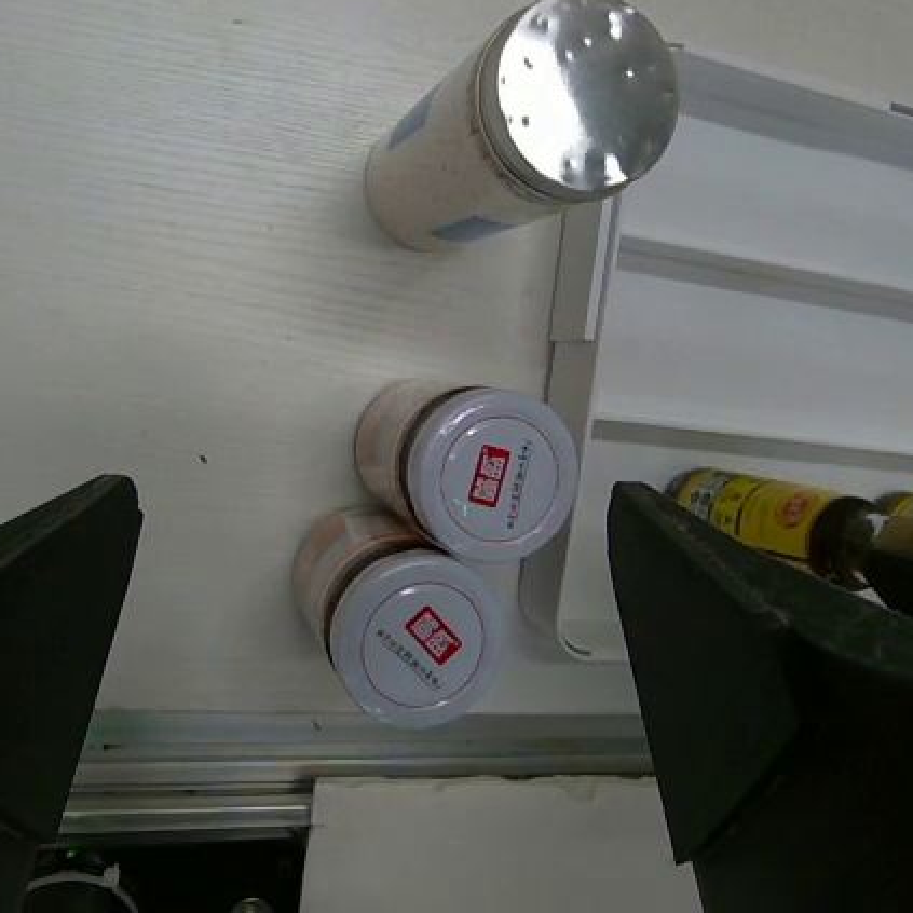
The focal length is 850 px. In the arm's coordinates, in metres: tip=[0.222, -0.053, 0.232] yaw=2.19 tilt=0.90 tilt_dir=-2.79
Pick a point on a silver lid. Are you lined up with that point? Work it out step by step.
Silver lid: pixel (579, 76)
Where the gripper would land if lowered vertically: (226, 426)
Offset right in the image ≈ 0.080 m
Offset up in the image ≈ 0.105 m
Image right, in the arm's axes = (cos(yaw), sin(yaw)) = (cos(2.19), sin(2.19)) = (-0.580, 0.814)
Image up, in the arm's axes = (-sin(yaw), cos(yaw)) = (-0.814, -0.580)
Move = offset right · image right + offset up · image up = 0.080 · (-0.580, 0.814) + 0.105 · (-0.814, -0.580) = (-0.132, 0.004) m
Goal = tip + move = (0.222, -0.053) + (-0.132, 0.004) = (0.090, -0.049) m
Length of the move = √((-0.132)² + 0.004²) = 0.132 m
Lined up (within 0.02 m)? 0.132 ≥ 0.02, so no
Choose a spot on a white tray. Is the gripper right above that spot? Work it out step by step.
White tray: pixel (819, 298)
Where the gripper would land if lowered vertically: (226, 426)
Offset right in the image ≈ 0.300 m
Offset up in the image ≈ 0.063 m
Image right, in the arm's axes = (cos(yaw), sin(yaw)) = (cos(2.19), sin(2.19)) = (-0.580, 0.814)
Image up, in the arm's axes = (-sin(yaw), cos(yaw)) = (-0.814, -0.580)
Move = offset right · image right + offset up · image up = 0.300 · (-0.580, 0.814) + 0.063 · (-0.814, -0.580) = (-0.225, 0.208) m
Goal = tip + move = (0.222, -0.053) + (-0.225, 0.208) = (-0.003, 0.155) m
Length of the move = √((-0.225)² + 0.208²) = 0.306 m
Lined up (within 0.02 m)? 0.306 ≥ 0.02, so no
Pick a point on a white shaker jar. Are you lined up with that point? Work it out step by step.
White shaker jar: pixel (555, 115)
Where the gripper would land if lowered vertically: (226, 426)
Offset right in the image ≈ 0.073 m
Offset up in the image ≈ 0.094 m
Image right, in the arm's axes = (cos(yaw), sin(yaw)) = (cos(2.19), sin(2.19)) = (-0.580, 0.814)
Image up, in the arm's axes = (-sin(yaw), cos(yaw)) = (-0.814, -0.580)
Move = offset right · image right + offset up · image up = 0.073 · (-0.580, 0.814) + 0.094 · (-0.814, -0.580) = (-0.119, 0.005) m
Goal = tip + move = (0.222, -0.053) + (-0.119, 0.005) = (0.103, -0.048) m
Length of the move = √((-0.119)² + 0.005²) = 0.119 m
Lined up (within 0.02 m)? 0.119 ≥ 0.02, so no
